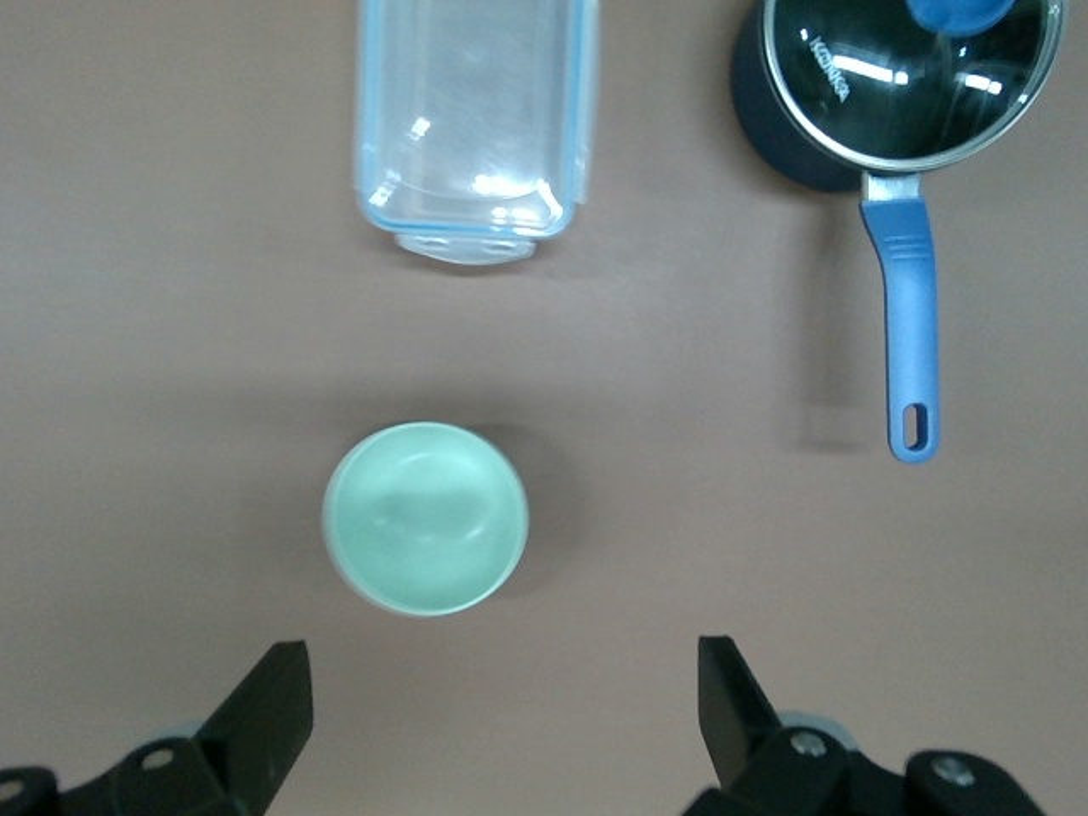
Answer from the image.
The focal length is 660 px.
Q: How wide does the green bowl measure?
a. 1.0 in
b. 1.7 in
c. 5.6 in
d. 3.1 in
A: c
